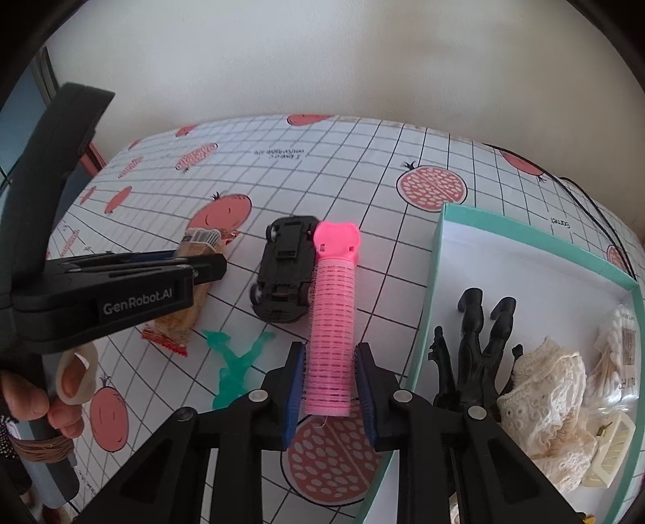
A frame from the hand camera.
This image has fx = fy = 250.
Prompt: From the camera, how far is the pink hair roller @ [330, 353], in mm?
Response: 115 mm

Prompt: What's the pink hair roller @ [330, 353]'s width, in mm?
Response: 21 mm

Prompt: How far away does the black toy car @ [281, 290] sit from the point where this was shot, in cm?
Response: 13.4 cm

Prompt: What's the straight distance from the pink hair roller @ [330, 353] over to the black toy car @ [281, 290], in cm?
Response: 4.4 cm

